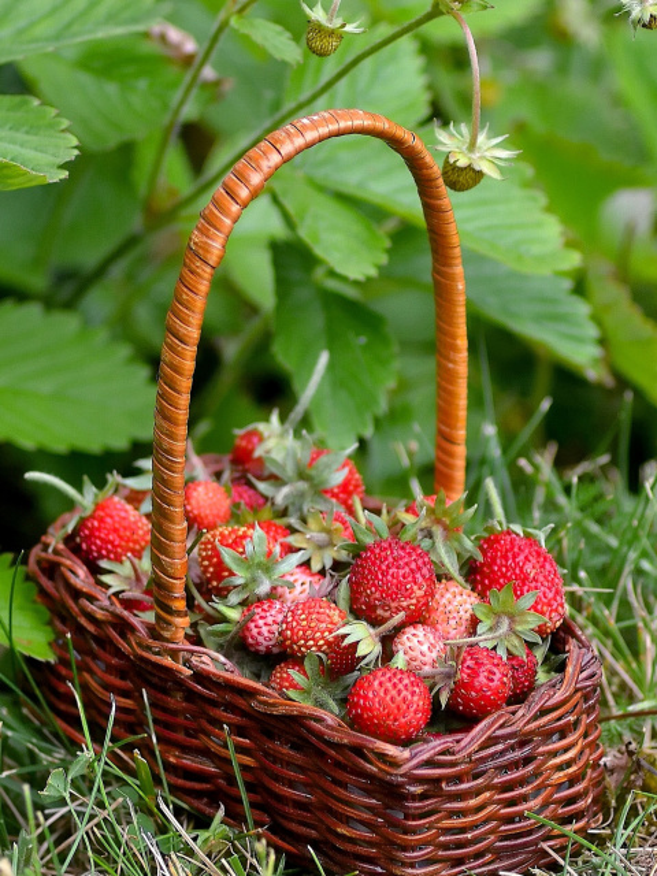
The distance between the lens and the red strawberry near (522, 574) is 305mm.
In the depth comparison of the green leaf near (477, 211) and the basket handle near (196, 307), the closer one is the basket handle.
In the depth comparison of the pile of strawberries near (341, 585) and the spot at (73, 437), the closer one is the pile of strawberries near (341, 585).
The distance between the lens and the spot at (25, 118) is 334mm.
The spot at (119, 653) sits 311mm from the camera.
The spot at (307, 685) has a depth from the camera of 290mm.
